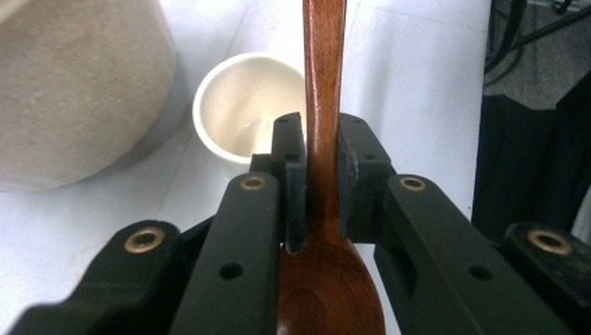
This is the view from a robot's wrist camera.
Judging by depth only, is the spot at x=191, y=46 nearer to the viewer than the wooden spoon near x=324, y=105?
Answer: No.
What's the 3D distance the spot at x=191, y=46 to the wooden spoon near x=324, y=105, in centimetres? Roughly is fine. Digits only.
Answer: 20
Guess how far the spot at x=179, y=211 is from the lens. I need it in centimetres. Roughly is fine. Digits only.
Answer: 20
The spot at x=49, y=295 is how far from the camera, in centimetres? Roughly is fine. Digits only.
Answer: 18
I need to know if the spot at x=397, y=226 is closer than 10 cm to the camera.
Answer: Yes.
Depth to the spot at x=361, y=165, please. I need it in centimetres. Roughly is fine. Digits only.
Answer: 7
